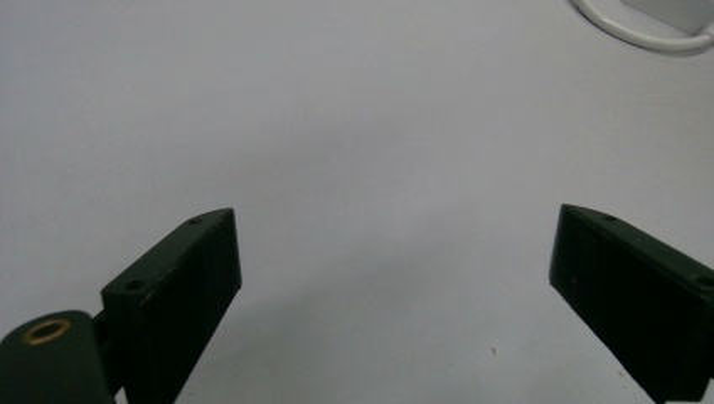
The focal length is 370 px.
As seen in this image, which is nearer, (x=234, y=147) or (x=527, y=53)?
(x=234, y=147)

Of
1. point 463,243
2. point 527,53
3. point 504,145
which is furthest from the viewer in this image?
point 527,53

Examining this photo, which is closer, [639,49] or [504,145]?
[504,145]

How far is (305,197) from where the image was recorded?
0.156 metres

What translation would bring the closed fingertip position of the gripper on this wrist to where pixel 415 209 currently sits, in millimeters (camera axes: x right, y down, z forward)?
(15, -4, 45)

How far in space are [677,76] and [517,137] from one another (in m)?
0.141

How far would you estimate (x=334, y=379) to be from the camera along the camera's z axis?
11.9 cm

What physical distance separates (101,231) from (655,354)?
16.9 cm

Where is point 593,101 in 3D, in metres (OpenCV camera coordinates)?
(0.138, -0.059, 0.212)

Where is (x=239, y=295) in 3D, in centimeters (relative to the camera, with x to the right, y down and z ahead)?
(-4.2, 3.3, 13.1)

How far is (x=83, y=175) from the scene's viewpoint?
15.0cm

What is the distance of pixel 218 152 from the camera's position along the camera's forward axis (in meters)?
0.164

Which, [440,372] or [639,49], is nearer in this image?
[440,372]

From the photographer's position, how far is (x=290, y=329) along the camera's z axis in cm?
12.6

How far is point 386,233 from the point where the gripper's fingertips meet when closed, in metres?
0.038

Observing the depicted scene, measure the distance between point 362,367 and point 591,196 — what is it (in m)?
0.134

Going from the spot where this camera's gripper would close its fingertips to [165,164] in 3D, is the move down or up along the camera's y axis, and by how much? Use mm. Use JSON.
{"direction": "up", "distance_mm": 24}

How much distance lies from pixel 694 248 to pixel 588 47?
0.148 metres

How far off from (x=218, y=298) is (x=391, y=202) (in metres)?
0.091

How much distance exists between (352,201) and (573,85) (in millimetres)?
162

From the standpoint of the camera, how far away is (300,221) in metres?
0.149

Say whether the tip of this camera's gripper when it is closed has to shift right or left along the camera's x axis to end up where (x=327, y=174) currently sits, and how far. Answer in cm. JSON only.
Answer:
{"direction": "left", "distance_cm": 2.3}

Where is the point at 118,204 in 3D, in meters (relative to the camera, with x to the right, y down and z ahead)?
(-0.095, 0.001, 0.145)

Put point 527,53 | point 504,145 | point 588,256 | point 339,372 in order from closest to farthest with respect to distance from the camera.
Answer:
point 588,256 → point 339,372 → point 504,145 → point 527,53

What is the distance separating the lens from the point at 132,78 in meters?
0.183

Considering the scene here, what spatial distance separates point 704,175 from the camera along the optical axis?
18.8 cm

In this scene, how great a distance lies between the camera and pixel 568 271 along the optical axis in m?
0.090
